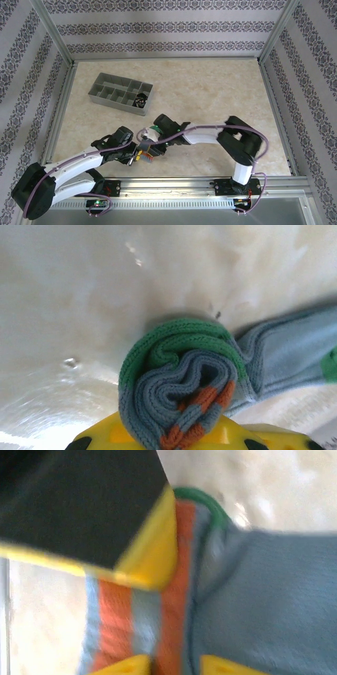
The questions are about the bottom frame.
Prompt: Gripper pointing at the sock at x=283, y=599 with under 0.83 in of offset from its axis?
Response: no

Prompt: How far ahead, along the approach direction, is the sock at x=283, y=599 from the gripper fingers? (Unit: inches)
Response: ~0.7 in

